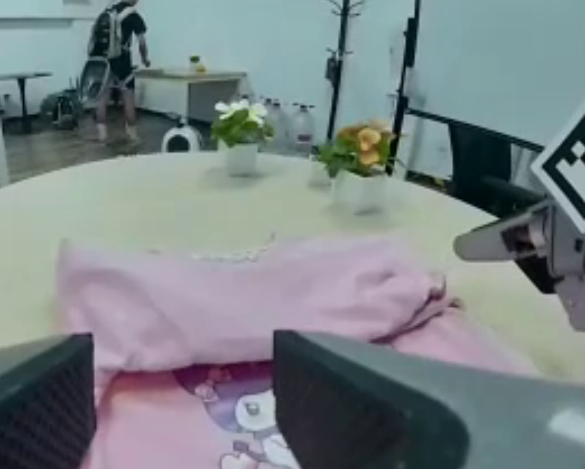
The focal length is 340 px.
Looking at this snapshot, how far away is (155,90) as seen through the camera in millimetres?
4147

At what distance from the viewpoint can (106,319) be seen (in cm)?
23.6

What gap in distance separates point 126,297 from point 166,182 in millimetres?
382

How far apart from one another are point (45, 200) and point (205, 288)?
37.0 cm

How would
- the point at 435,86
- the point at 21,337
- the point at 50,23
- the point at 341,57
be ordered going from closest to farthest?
the point at 21,337 < the point at 435,86 < the point at 341,57 < the point at 50,23

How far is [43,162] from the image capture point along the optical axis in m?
2.360

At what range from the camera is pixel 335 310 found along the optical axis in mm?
329

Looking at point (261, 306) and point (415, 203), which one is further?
point (415, 203)

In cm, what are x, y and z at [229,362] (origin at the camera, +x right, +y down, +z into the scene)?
(-4.2, 9.6, 24.9)

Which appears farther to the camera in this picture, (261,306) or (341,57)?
(341,57)

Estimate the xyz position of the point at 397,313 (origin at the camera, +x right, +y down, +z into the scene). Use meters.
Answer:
(0.099, 0.074, 0.334)

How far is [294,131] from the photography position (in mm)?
3175

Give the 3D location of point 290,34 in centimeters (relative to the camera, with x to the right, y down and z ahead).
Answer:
(7.2, -191.7, 300.7)

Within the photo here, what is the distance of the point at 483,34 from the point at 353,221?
2.634 ft

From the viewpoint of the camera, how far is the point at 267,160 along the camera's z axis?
77.3 centimetres

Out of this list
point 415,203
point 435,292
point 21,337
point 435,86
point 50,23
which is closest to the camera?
point 21,337

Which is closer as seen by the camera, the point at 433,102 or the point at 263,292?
the point at 263,292

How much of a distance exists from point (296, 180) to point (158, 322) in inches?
19.44

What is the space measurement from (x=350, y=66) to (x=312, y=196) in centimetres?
270.9

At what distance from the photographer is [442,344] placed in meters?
0.336

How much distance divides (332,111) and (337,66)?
0.406 meters

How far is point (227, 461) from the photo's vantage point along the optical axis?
20.6 cm

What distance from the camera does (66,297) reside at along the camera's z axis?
0.250 m
